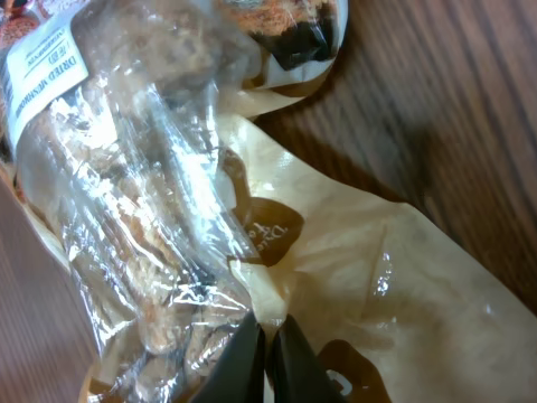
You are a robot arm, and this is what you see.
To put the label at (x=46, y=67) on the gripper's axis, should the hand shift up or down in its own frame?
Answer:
up
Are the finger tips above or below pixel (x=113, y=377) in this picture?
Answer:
above
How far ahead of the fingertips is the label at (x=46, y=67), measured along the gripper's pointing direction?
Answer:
around 65 mm
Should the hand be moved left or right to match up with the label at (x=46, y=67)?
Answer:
left
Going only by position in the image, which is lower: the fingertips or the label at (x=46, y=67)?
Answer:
the fingertips
